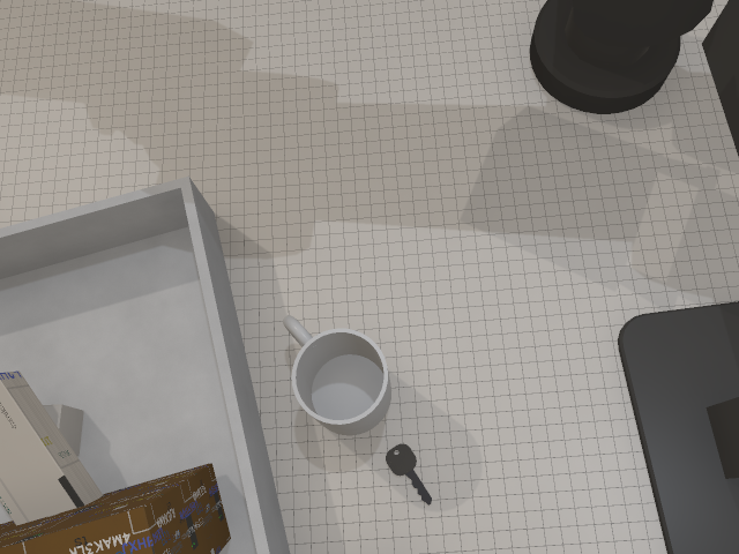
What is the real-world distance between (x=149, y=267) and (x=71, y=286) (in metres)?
0.072

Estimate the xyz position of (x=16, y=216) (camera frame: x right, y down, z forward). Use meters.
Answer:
(-0.333, -0.057, 0.647)

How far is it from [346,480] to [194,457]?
12.7cm

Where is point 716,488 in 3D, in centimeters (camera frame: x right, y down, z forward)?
(26.7, 16.3, 52.4)

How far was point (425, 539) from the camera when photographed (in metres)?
0.535

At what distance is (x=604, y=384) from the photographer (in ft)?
1.851

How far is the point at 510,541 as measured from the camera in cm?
53.1

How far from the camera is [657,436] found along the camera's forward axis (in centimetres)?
53.9

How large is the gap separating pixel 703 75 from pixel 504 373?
1.146 feet

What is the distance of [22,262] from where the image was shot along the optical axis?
607 millimetres

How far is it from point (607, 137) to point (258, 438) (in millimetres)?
413

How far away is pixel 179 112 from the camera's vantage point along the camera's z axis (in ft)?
2.205

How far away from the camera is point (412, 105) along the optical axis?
2.160ft

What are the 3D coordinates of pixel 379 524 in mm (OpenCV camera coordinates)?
(8, 196, 541)

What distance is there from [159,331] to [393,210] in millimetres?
233

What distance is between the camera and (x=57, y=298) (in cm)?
61.5

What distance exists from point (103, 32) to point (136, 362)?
0.354m

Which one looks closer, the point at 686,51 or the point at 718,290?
the point at 718,290

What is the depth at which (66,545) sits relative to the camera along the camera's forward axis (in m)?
0.383
